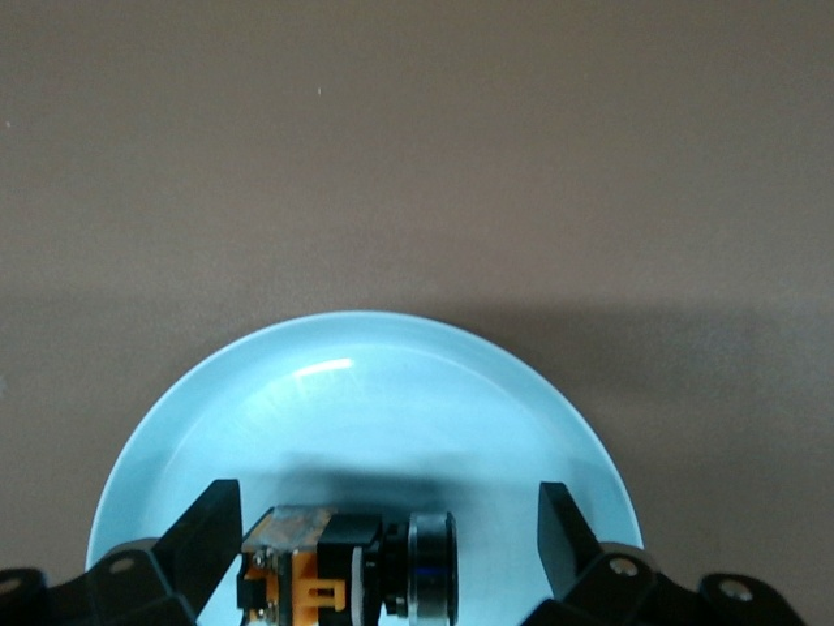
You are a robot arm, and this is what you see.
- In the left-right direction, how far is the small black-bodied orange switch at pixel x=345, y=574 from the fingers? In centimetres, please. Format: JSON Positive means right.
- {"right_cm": -1.2}
